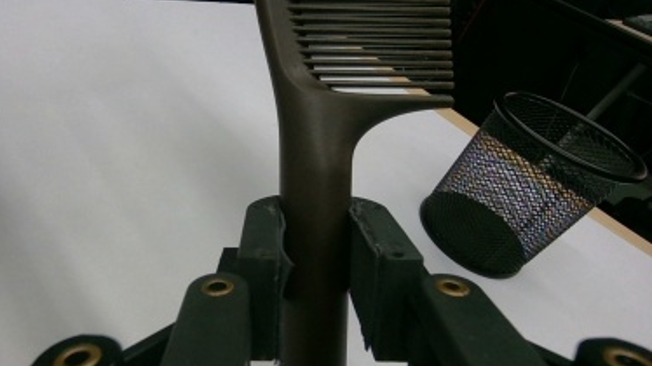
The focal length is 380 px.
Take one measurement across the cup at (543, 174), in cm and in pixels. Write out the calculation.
True span ~ 12.6 cm
Edges: (474, 271), (585, 118)
Span in the image = sqrt((585 - 474)**2 + (271 - 118)**2) = 189 px
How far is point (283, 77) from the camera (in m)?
0.081
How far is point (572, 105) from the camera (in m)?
1.421
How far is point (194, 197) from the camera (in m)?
0.232
